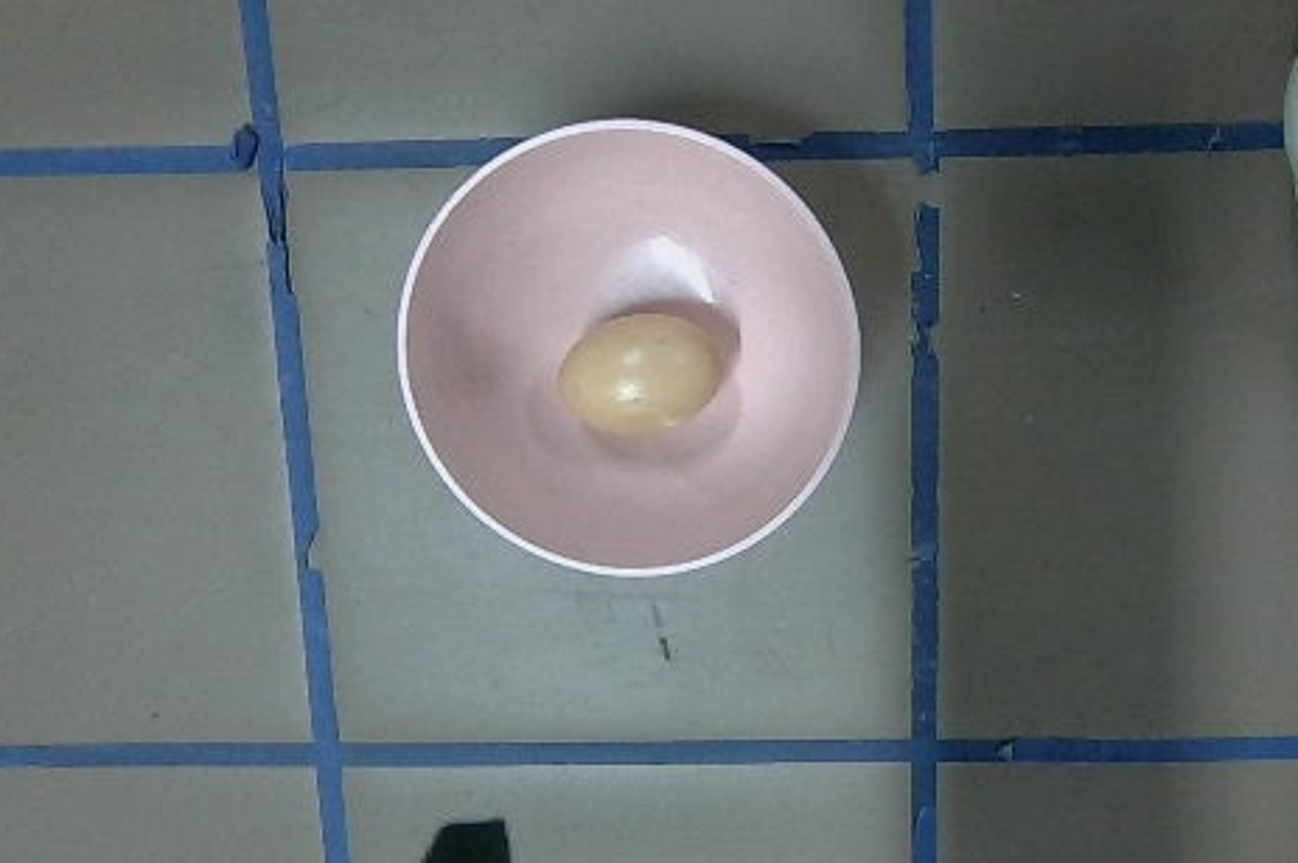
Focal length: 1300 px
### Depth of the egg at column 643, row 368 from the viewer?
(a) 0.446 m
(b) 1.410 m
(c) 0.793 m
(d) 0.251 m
(a) 0.446 m

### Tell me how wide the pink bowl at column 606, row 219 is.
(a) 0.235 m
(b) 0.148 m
(b) 0.148 m

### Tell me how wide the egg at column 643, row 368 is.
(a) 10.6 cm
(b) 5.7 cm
(b) 5.7 cm

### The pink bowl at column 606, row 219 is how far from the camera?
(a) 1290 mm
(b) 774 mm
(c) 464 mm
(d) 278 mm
(c) 464 mm

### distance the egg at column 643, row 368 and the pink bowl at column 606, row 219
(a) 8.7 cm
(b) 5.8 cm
(b) 5.8 cm

